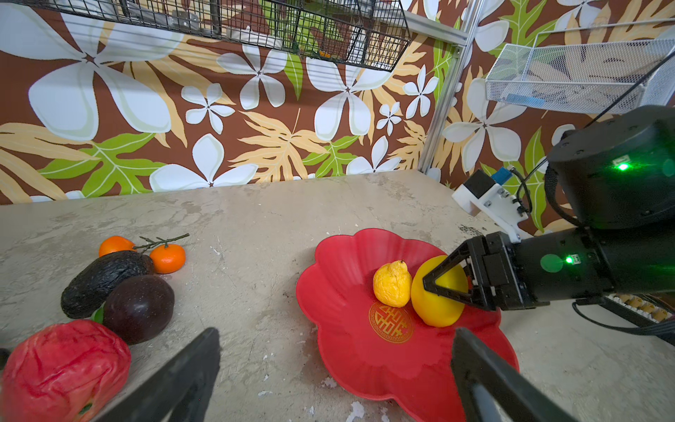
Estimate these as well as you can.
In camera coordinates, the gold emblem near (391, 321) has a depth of 316 millimetres.
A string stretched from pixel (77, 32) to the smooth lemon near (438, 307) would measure 655 millimetres.
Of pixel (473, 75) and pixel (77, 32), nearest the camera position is pixel (77, 32).
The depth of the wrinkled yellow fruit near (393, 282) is 319 millimetres.
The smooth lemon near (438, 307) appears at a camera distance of 290 millimetres.
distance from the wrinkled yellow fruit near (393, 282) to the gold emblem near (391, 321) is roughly 48 millimetres
